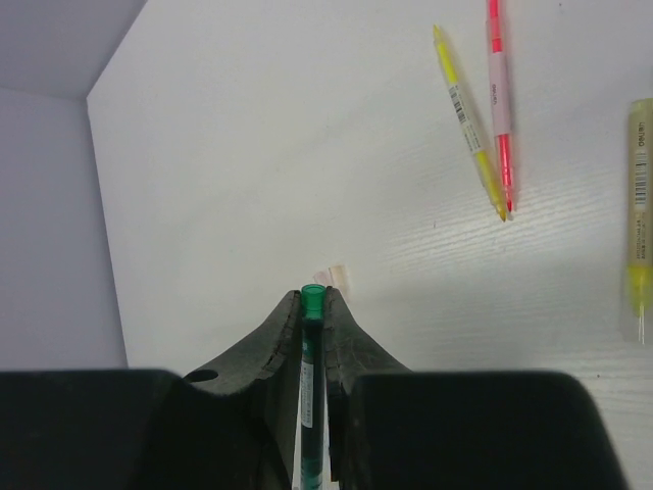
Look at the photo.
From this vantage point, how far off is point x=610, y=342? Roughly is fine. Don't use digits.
Twenty-one centimetres

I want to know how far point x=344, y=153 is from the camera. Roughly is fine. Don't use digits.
Thirty-three centimetres

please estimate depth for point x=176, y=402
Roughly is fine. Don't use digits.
Four centimetres

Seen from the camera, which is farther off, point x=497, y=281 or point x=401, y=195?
Point x=401, y=195

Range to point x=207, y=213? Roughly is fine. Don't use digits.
Forty-eight centimetres

